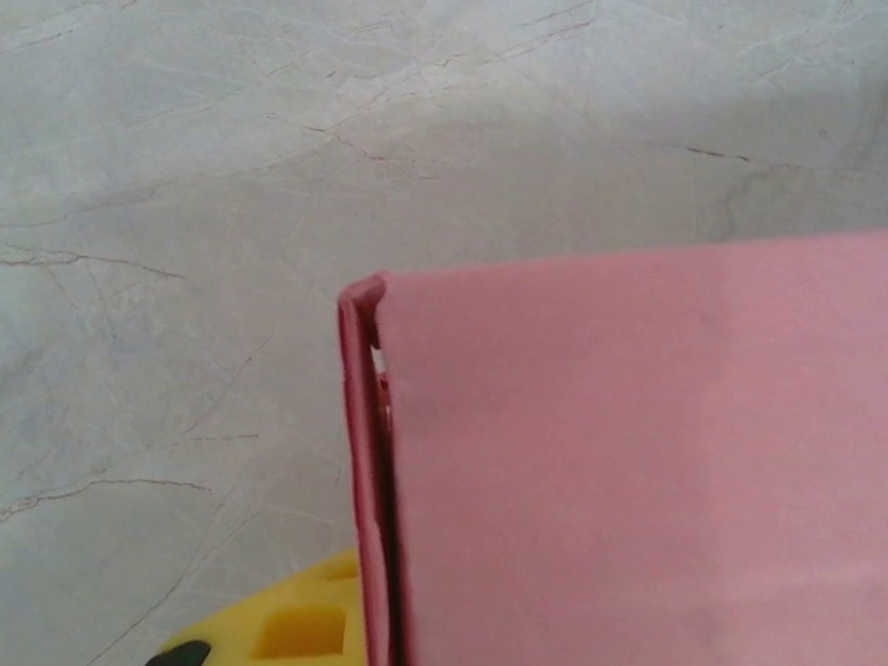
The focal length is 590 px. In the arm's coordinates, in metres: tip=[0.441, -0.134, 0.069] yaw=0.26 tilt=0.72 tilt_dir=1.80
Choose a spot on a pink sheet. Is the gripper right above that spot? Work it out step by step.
Pink sheet: at (631, 479)
Going straight down, the gripper lands at: (402, 559)
Offset right in the picture ≈ 0.014 m
Offset up in the picture ≈ 0.012 m
Picture right, in the arm's axes = (cos(yaw), sin(yaw)) = (cos(0.26), sin(0.26)) = (0.966, 0.257)
Picture up, in the arm's axes = (-sin(yaw), cos(yaw)) = (-0.257, 0.966)
Move = offset right * picture right + offset up * picture up = 0.014 * (0.966, 0.257) + 0.012 * (-0.257, 0.966) = (0.010, 0.015) m
Target = tip + move = (0.441, -0.134) + (0.010, 0.015) = (0.451, -0.119) m
Distance to move = sqrt(0.010^2 + 0.015^2) = 0.018 m
Lined up (within 0.02 m)? 0.018 < 0.02, so yes
